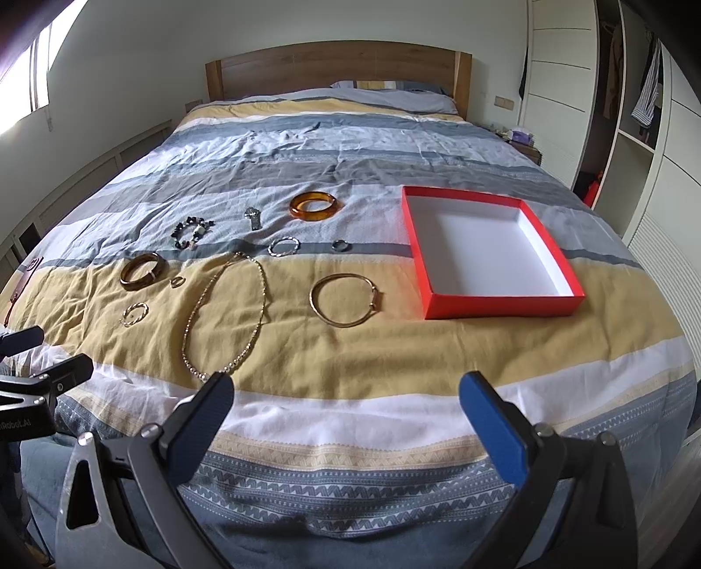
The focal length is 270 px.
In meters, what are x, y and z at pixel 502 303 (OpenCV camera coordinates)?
(0.149, 0.009, 0.228)

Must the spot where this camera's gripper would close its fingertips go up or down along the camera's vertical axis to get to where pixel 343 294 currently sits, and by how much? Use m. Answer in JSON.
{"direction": "up", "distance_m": 0.037}

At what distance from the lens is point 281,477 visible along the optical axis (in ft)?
0.460

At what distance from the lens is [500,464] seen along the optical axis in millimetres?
63

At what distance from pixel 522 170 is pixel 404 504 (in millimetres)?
839

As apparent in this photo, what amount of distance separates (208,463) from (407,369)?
0.169 metres

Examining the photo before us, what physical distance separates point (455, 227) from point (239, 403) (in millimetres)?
343

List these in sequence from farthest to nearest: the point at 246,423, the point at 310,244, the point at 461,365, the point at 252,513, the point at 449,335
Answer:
the point at 310,244 → the point at 449,335 → the point at 461,365 → the point at 246,423 → the point at 252,513

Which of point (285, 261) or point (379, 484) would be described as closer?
point (379, 484)

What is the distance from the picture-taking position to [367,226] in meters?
0.358

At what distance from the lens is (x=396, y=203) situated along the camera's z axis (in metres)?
0.401

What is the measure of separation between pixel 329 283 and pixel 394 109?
1.392 meters

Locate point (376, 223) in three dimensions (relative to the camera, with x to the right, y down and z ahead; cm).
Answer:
(4.1, -9.7, 36.1)

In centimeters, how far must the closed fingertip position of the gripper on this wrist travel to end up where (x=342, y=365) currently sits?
8.8

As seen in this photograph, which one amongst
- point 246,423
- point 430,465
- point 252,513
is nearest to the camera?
point 252,513

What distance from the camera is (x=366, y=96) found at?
1.242 m

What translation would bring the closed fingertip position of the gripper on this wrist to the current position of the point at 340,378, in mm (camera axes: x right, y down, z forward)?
(-6, 31, 80)

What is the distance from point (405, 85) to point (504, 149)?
1.003m

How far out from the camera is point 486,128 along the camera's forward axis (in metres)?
1.495

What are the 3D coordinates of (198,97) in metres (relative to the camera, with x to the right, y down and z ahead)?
(-1.149, -1.525, 1.425)

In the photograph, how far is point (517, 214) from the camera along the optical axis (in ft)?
1.184

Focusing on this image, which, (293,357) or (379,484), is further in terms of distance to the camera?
(293,357)

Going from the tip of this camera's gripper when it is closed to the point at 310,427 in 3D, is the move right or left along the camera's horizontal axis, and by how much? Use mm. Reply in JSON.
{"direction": "left", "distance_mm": 27}

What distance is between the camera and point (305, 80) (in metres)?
1.370

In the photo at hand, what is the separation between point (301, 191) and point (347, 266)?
210 millimetres

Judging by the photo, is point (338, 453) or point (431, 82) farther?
point (431, 82)

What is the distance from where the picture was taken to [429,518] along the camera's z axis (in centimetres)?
11.3
